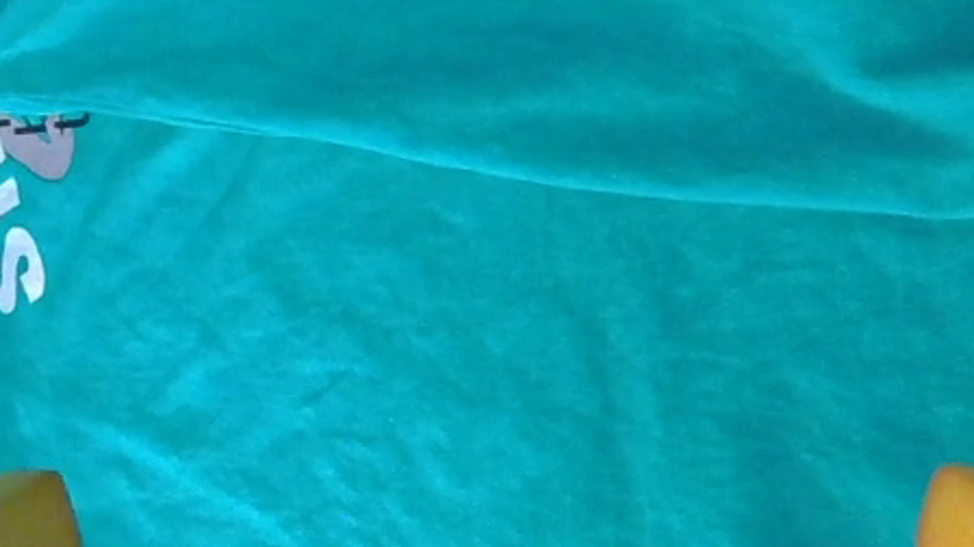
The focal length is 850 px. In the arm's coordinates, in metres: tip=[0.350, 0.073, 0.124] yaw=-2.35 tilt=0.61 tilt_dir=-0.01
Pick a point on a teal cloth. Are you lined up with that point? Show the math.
Teal cloth: pixel (617, 81)
Going straight down, the gripper lands at: (709, 333)
Gap right in the picture ≈ -0.021 m
Gap up in the picture ≈ 0.058 m
Picture right, in the arm's axes = (cos(yaw), sin(yaw)) = (cos(-2.35), sin(-2.35)) = (-0.703, -0.711)
Picture up, in the arm's axes = (-sin(yaw), cos(yaw)) = (0.711, -0.703)
Move = gap right × picture right + gap up × picture up = -0.021 × (-0.703, -0.711) + 0.058 × (0.711, -0.703) = (0.056, -0.026) m
New position = tip + move = (0.350, 0.073) + (0.056, -0.026) = (0.406, 0.047) m
Distance to move = √(0.056² + (-0.026)²) = 0.062 m
Lined up (within 0.02 m)? 0.062 ≥ 0.02, so no
